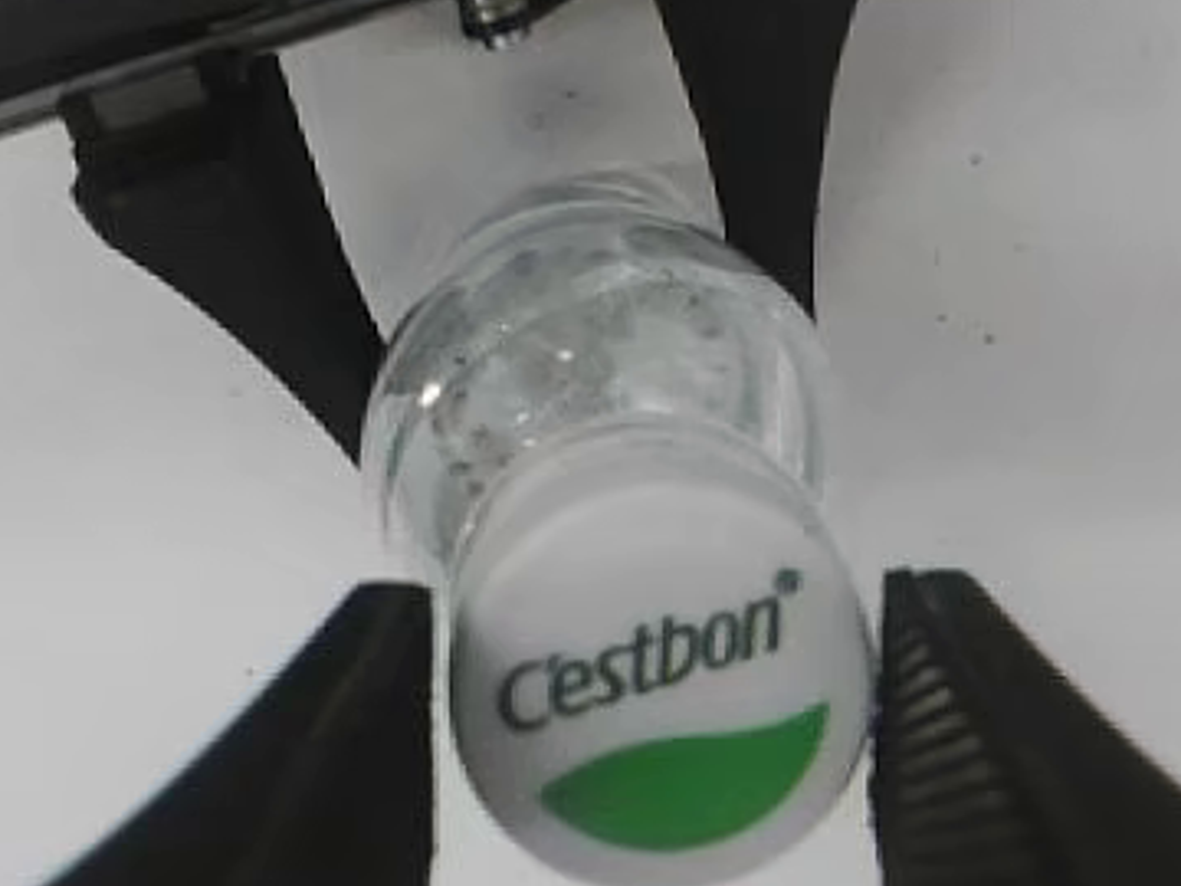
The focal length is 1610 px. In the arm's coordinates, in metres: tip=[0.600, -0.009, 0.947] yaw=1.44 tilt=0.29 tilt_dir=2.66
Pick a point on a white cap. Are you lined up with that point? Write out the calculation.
White cap: at (657, 713)
Spot straight below the gripper: (665, 700)
Offset right in the image ≈ -0.001 m
Offset up in the image ≈ 0.001 m
Image right, in the arm's axes = (cos(yaw), sin(yaw)) = (cos(1.44), sin(1.44)) = (0.130, 0.991)
Image up, in the arm's axes = (-sin(yaw), cos(yaw)) = (-0.991, 0.130)
Move = offset right × image right + offset up × image up = -0.001 × (0.130, 0.991) + 0.001 × (-0.991, 0.130) = (-0.001, -0.001) m
Goal = tip + move = (0.600, -0.009) + (-0.001, -0.001) = (0.599, -0.010) m
Distance to move = √((-0.001)² + (-0.001)²) = 0.001 m
Lined up (within 0.02 m)? 0.001 < 0.02, so yes
